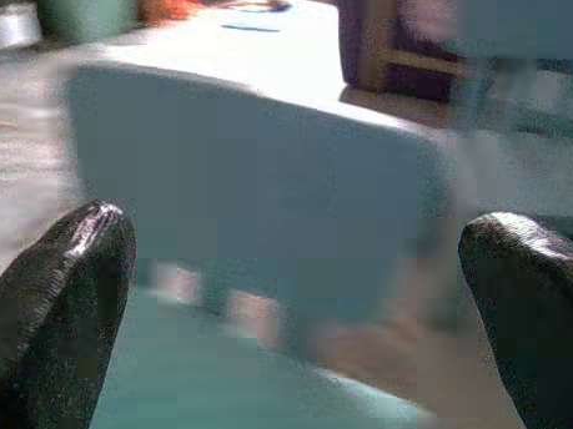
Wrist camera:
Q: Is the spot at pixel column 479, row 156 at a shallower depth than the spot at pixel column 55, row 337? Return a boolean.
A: false
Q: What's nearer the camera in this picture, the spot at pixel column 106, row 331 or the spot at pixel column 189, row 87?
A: the spot at pixel column 106, row 331
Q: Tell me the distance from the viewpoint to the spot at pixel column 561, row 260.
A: approx. 80 millimetres
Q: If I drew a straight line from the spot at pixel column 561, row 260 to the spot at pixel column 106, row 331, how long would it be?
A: approx. 74 millimetres
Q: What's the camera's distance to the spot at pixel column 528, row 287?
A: approx. 83 millimetres
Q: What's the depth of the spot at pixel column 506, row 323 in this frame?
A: approx. 91 millimetres
